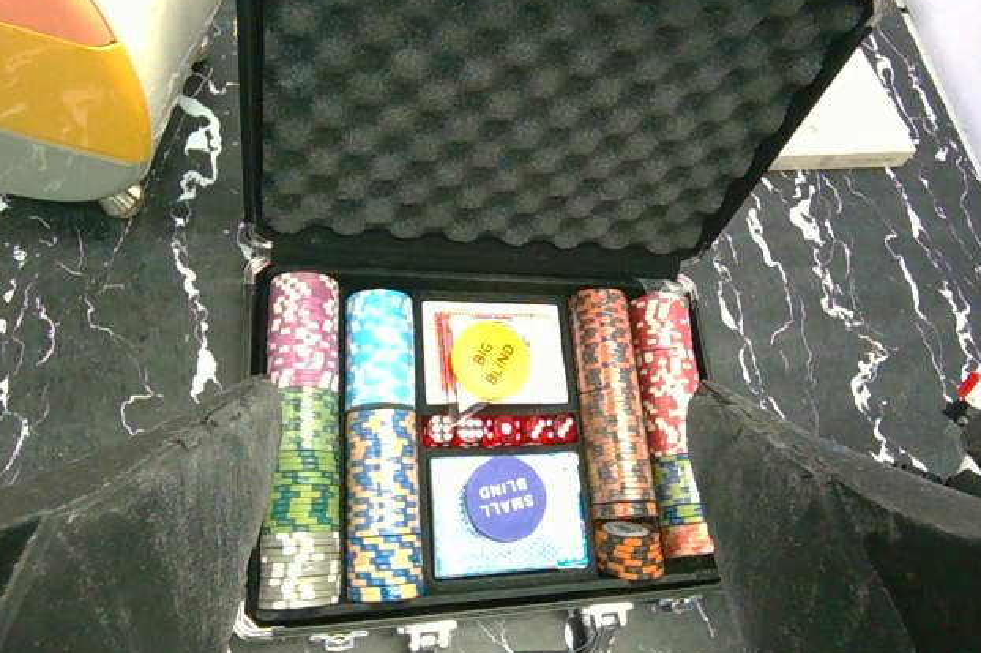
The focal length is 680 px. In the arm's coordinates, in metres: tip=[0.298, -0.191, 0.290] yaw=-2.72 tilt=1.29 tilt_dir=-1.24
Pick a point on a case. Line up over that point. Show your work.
Case: pixel (530, 93)
Spot straight below the gripper: (353, 514)
Gap right in the image: about 0.060 m
Gap up in the image: about 0.198 m
Image right, in the arm's axes = (cos(yaw), sin(yaw)) = (cos(-2.72), sin(-2.72)) = (-0.912, -0.409)
Image up, in the arm's axes = (-sin(yaw), cos(yaw)) = (0.409, -0.912)
Move = gap right * image right + gap up * image up = 0.060 * (-0.912, -0.409) + 0.198 * (0.409, -0.912) = (0.026, -0.205) m
Goal = tip + move = (0.298, -0.191) + (0.026, -0.205) = (0.324, -0.396) m
Length of the move = sqrt(0.026^2 + (-0.205)^2) = 0.207 m
Lined up before moving (within 0.02 m)? 0.207 >= 0.02, so no
